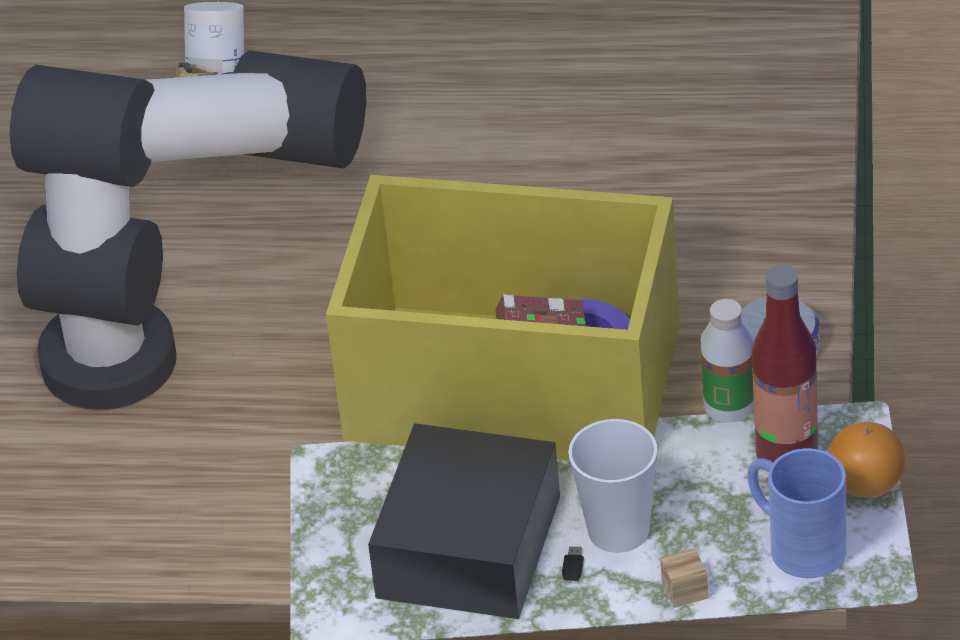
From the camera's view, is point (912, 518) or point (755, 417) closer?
point (755, 417)

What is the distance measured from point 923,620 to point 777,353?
96.4cm

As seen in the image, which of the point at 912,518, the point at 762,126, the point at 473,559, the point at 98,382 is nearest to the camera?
the point at 473,559

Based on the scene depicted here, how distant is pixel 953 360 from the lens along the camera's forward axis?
4.88m

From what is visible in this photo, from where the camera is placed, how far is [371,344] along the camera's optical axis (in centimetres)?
377.5

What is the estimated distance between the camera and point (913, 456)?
4.77m

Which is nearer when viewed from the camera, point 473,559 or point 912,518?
point 473,559

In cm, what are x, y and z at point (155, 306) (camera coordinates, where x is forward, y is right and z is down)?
(399.0, -32.6, -1.4)

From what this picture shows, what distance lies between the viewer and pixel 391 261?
3959 millimetres

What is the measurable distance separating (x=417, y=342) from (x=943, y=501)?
1146mm

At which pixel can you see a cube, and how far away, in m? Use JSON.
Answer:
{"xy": [684, 578], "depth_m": 3.665}

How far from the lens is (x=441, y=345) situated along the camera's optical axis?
3758 millimetres

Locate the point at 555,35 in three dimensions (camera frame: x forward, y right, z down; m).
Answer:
(4.302, 0.082, -0.308)

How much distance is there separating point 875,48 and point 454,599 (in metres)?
1.83

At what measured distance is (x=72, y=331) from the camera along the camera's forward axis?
3.90m

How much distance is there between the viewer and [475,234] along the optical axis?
3910 millimetres

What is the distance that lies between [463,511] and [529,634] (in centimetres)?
94.1

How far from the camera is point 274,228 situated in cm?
410.9

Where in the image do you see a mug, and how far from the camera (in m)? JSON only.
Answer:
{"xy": [804, 511], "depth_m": 3.638}
